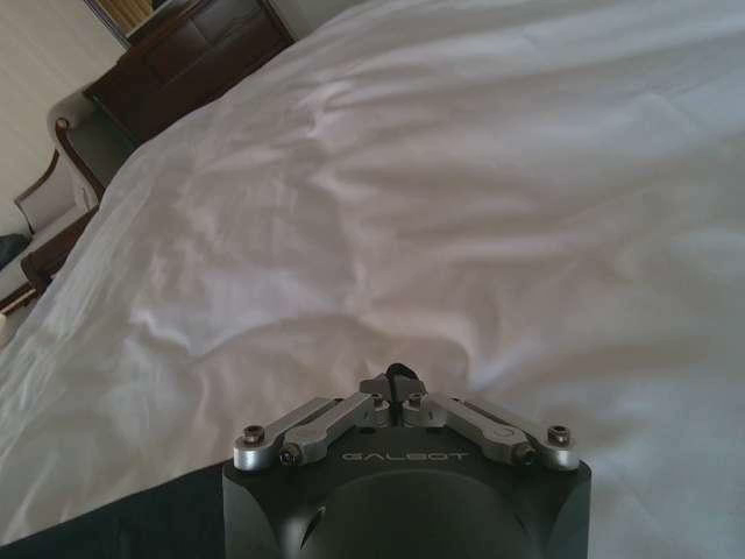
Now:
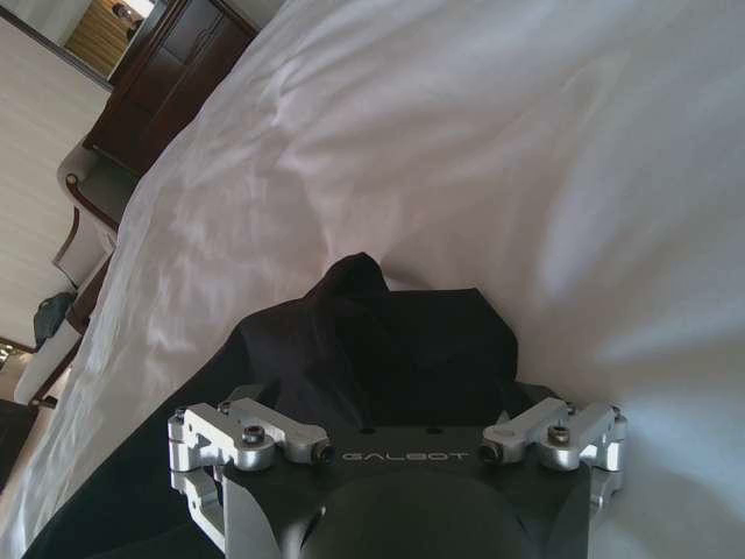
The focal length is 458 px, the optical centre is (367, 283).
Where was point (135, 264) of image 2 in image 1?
[126, 234]
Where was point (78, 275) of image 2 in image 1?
[38, 220]
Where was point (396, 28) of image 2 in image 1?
[462, 85]
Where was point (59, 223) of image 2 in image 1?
[35, 163]
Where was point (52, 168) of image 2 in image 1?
[44, 107]
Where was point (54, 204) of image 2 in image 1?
[35, 143]
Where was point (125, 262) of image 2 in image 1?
[110, 227]
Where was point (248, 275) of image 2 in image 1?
[263, 283]
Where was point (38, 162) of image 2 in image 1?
[30, 96]
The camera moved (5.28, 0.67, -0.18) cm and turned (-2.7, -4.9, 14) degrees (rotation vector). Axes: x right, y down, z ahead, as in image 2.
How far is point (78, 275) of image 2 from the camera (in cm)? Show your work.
In image 1: (38, 220)
Lens distortion: small
With the camera's turn undone = (38, 220) rotated by (2.7, 4.9, -14) degrees = (85, 275)
Parallax in x = 85 - 78 = 7 px, too small to triangulate
Estimated depth ≈ 351.6 cm
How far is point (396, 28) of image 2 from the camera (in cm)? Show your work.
In image 1: (462, 85)
Lens distortion: small
With the camera's turn undone = (462, 85) rotated by (2.7, 4.9, -14) degrees = (450, 32)
Parallax in x = 450 - 396 = 54 px
Pixels from centre = 450 - 367 = 83 px
Depth = (focal length × move right - pixels from centre × move ahead) / parallax = (458 × 5.28 - 83 × (-0.18)) / 54 = (2418.24 - (-14.94)) / 54 = 2433.18 / 54 = 45.1 cm
